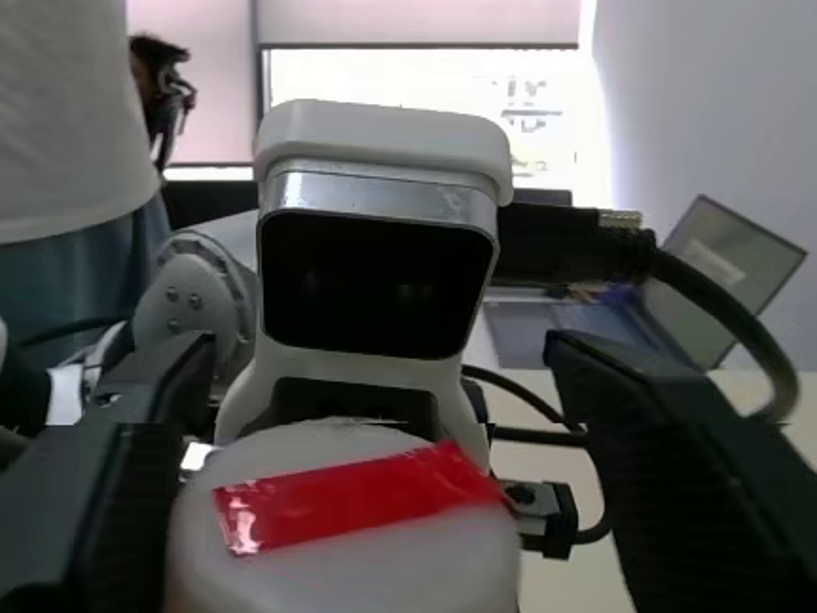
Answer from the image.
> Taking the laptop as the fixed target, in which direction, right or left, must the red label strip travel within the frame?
right
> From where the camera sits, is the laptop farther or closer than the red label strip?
farther
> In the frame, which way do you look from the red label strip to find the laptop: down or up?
up
